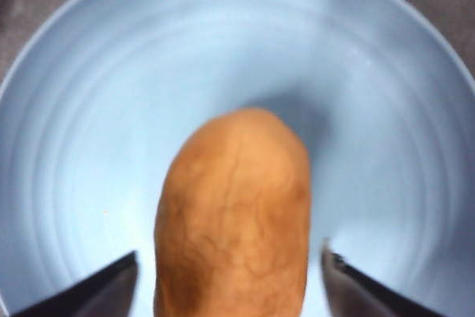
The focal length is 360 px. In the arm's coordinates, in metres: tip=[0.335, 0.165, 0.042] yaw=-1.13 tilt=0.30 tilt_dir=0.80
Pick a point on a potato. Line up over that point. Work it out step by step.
Potato: at (233, 272)
Spot straight below the gripper: (231, 260)
Error right in the image: about 0.003 m
Error up in the image: about 0.005 m, after correcting for the viewing angle (in raw pixels, the point is below the landing spot)
Image right, in the arm's axes = (cos(yaw), sin(yaw)) = (cos(-1.13), sin(-1.13)) = (0.427, -0.904)
Image up, in the arm's axes = (-sin(yaw), cos(yaw)) = (0.904, 0.427)
Move = error right * image right + error up * image up = 0.003 * (0.427, -0.904) + 0.005 * (0.904, 0.427) = (0.006, -0.001) m
Goal = tip + move = (0.335, 0.165) + (0.006, -0.001) = (0.341, 0.164) m
Distance to move = sqrt(0.006^2 + (-0.001)^2) = 0.006 m
Lined up to begin with (within 0.02 m)? 0.006 < 0.02, so yes
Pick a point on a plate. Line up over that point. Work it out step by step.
Plate: at (66, 160)
Spot straight below the gripper: (231, 260)
Error right in the image: about -0.074 m
Error up in the image: about 0.035 m
Image right, in the arm's axes = (cos(yaw), sin(yaw)) = (cos(-1.13), sin(-1.13)) = (0.427, -0.904)
Image up, in the arm's axes = (-sin(yaw), cos(yaw)) = (0.904, 0.427)
Move = error right * image right + error up * image up = -0.074 * (0.427, -0.904) + 0.035 * (0.904, 0.427) = (0.000, 0.082) m
Goal = tip + move = (0.335, 0.165) + (0.000, 0.082) = (0.335, 0.247) m
Distance to move = sqrt(0.000^2 + 0.082^2) = 0.082 m
Lined up to begin with (within 0.02 m)? 0.082 >= 0.02, so no
